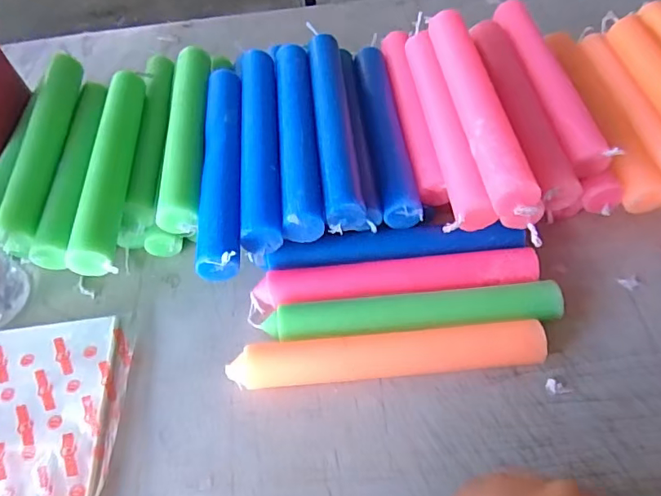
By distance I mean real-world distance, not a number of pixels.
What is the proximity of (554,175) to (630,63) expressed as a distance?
0.167 m

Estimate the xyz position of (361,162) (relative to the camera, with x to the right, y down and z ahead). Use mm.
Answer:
(24, -66, 395)

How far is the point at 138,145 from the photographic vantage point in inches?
16.34

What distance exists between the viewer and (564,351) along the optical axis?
34.2cm

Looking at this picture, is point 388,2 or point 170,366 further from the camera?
point 388,2

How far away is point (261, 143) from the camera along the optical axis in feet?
1.245

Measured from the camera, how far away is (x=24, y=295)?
0.394 m

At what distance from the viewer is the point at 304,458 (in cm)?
31.5

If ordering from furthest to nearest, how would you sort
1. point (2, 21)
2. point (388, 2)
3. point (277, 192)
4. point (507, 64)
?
point (2, 21) > point (388, 2) > point (507, 64) > point (277, 192)

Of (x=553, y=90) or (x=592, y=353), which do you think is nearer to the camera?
(x=592, y=353)

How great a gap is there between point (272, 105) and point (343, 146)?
0.261 ft

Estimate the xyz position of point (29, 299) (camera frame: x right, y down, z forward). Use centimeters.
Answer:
(-23.6, 4.1, 39.8)

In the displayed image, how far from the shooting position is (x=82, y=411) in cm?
33.3

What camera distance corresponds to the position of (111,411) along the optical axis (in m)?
0.333

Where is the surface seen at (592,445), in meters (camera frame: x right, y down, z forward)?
(0.160, 0.120, 0.308)

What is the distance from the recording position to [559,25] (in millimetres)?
547

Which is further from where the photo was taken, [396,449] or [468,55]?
[468,55]

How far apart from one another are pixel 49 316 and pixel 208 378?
0.142 meters

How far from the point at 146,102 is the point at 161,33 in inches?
8.72

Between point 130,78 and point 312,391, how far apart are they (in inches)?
11.83

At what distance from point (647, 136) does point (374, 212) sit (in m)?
0.218

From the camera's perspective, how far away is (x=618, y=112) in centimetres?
40.4

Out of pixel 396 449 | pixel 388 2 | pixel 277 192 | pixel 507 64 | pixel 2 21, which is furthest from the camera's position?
pixel 2 21
